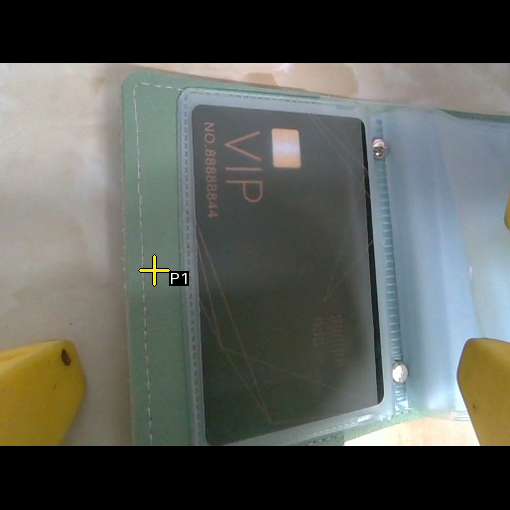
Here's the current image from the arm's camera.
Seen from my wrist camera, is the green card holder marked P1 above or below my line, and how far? Up: 0.7 inches
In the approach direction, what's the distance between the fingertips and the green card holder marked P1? 0.3 inches
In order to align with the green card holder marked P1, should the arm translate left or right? Left
